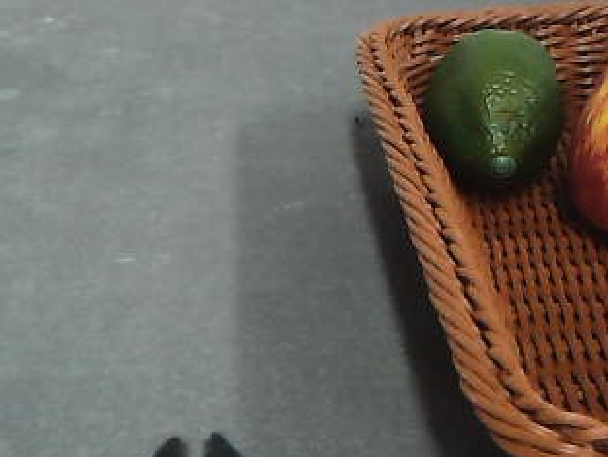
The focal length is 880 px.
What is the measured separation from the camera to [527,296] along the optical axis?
329 mm

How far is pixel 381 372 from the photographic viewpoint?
0.309 m

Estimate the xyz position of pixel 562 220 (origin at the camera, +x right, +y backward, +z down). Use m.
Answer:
(0.103, -0.371, -0.003)

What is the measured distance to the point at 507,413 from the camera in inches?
8.25

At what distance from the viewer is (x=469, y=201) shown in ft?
1.255

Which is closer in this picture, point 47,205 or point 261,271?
point 261,271

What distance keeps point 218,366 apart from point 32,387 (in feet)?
0.218

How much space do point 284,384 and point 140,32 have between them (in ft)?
1.256

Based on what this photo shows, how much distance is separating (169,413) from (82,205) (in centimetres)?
15.0

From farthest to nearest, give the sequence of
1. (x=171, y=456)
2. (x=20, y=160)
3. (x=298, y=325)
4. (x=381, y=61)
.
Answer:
(x=20, y=160)
(x=381, y=61)
(x=298, y=325)
(x=171, y=456)

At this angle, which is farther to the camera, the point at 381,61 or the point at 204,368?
the point at 381,61

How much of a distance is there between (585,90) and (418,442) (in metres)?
0.223

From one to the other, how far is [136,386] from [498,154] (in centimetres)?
16.9

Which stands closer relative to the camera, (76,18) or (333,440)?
(333,440)

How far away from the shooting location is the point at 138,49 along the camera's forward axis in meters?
0.585

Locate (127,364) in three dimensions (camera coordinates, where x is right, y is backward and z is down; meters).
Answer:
(-0.063, -0.312, 0.049)

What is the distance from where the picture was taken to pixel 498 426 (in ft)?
0.688

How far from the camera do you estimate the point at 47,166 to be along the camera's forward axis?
0.443 meters

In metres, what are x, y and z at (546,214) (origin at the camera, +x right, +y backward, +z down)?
(0.098, -0.374, -0.005)

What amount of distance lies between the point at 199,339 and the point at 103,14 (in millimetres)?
402

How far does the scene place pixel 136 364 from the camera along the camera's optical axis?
1.024 feet

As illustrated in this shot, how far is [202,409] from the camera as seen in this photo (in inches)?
11.53

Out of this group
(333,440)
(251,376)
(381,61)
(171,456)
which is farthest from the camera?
(381,61)
